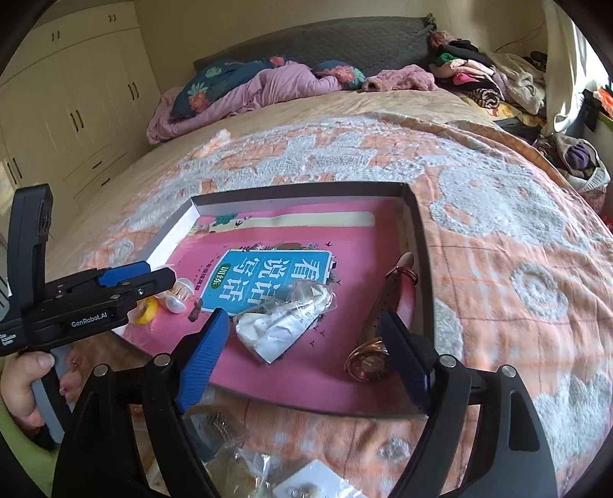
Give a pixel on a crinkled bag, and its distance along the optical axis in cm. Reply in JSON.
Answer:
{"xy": [283, 318], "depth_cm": 15.6}

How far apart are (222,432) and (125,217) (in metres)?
0.57

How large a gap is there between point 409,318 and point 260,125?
86.1cm

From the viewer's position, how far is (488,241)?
19.6 centimetres

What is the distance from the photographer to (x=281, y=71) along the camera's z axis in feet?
3.63

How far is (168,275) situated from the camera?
17.4 centimetres

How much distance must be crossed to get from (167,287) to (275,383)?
118 millimetres

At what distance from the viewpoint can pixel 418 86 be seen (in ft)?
3.08

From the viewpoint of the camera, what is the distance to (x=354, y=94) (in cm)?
98.7

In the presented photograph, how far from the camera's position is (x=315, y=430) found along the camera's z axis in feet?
0.40

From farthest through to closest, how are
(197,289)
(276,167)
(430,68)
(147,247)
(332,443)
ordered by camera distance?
(430,68)
(276,167)
(147,247)
(197,289)
(332,443)

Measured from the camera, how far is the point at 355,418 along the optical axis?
0.12 metres

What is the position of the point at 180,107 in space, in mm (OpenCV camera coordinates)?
(-784, -886, 1130)

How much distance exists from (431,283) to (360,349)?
64mm

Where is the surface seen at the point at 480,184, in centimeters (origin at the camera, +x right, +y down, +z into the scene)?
(26.2, -9.7, 27.5)

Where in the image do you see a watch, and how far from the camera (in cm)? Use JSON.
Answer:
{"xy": [368, 360], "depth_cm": 13.1}

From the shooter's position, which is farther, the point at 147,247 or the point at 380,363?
the point at 147,247

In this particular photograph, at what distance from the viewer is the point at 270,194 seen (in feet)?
0.96

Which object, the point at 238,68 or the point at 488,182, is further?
the point at 238,68
